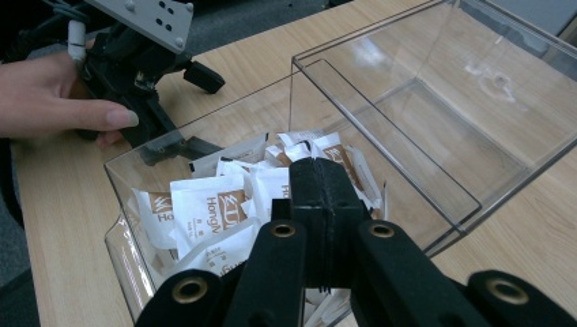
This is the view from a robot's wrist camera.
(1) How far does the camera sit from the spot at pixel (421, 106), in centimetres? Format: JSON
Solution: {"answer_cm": 33.7}
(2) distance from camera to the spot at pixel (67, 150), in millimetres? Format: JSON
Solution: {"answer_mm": 299}
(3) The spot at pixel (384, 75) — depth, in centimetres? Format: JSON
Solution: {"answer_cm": 31.9}
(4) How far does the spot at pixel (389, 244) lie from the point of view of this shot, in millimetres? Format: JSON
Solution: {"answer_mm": 68}
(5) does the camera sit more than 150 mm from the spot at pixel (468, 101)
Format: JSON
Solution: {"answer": true}
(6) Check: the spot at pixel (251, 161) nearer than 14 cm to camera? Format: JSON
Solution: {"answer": false}
